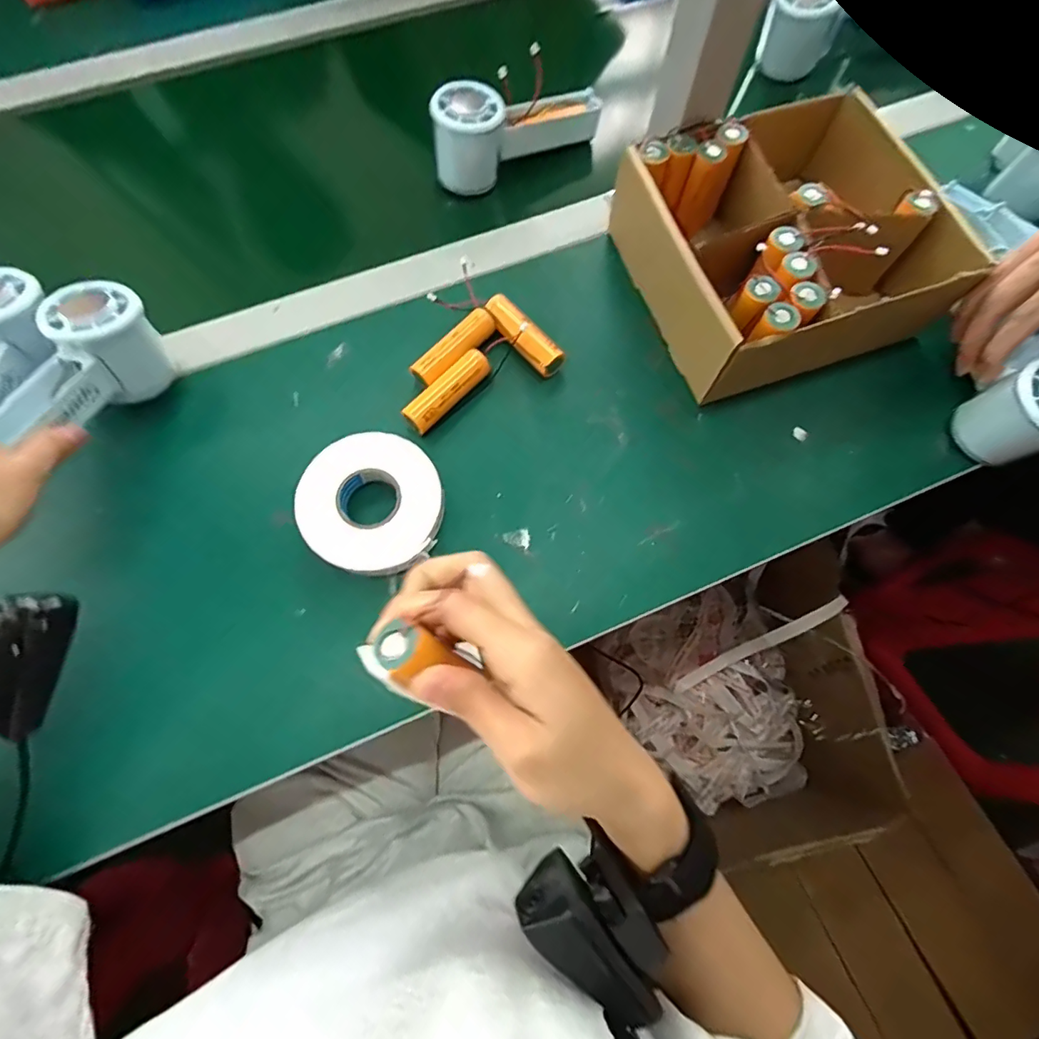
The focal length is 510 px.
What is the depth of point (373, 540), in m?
0.34
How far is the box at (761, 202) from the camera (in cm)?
38.5
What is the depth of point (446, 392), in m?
0.37
